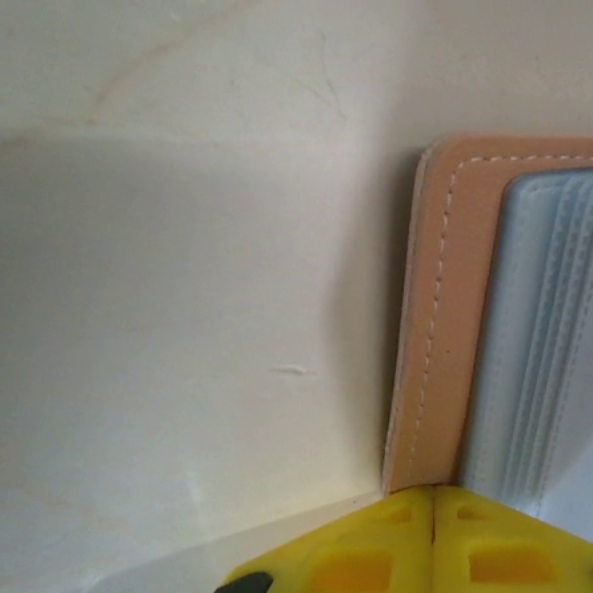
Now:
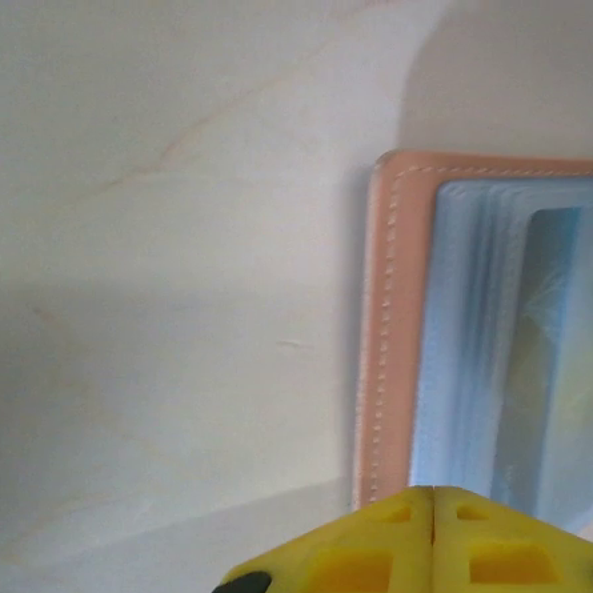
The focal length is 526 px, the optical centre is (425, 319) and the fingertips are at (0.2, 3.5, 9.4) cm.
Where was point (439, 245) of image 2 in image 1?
[506, 256]
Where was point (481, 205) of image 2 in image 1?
[562, 206]
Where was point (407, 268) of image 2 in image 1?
[461, 284]
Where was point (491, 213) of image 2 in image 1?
[573, 216]
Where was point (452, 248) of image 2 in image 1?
[523, 259]
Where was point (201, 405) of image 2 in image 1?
[167, 452]
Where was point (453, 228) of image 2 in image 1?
[526, 234]
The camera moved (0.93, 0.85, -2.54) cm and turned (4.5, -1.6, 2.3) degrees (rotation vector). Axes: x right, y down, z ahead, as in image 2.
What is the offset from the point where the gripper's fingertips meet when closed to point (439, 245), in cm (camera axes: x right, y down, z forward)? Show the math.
Match in image 1: (506, 256)
Lens distortion: small
Corrected for the turn = (506, 256) rotated by (-4.5, 1.6, -2.3) degrees = (519, 294)
Disparity in x = 519 - 439 = 80 px
Pixels from centre = 519 - 425 = 94 px
Depth = (focal length × move right - pixels from centre × move ahead) / disparity = (526 × 0.93 - 94 × (-2.54)) / 80 = (489.18 - (-238.76)) / 80 = 727.94 / 80 = 9.1 cm
Right of the camera = (x - centre x) × depth / focal length = (439 - 425) × 9.1 / 526 = 0.2 cm
Down from the camera = (y - centre y) × depth / focal length = (245 - 319) × 9.1 / 526 = -1.3 cm
From the fingertips = (right, down, depth) - fingertips = (0.2, -1.3, 9.1) - (0.2, 3.5, 9.4) = (0.0, -4.8, -0.3) cm
If I closed now, would that point be between the fingertips? no
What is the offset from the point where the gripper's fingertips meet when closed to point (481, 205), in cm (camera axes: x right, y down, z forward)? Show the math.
Match in image 1: (562, 206)
Lens distortion: small
Corrected for the turn = (562, 206) rotated by (-4.5, 1.6, -2.3) degrees = (572, 242)
Disparity in x = 572 - 481 = 91 px
Pixels from centre = 572 - 425 = 147 px
Depth = (focal length × move right - pixels from centre × move ahead) / disparity = (526 × 0.93 - 147 × (-2.54)) / 91 = (489.18 - (-373.38)) / 91 = 862.56 / 91 = 9.5 cm
Right of the camera = (x - centre x) × depth / focal length = (481 - 425) × 9.5 / 526 = 1.0 cm
Down from the camera = (y - centre y) × depth / focal length = (205 - 319) × 9.5 / 526 = -2.1 cm
From the fingertips = (right, down, depth) - fingertips = (1.0, -2.1, 9.5) - (0.2, 3.5, 9.4) = (0.8, -5.6, 0.1) cm
If I closed now, would that point be between the fingertips? no
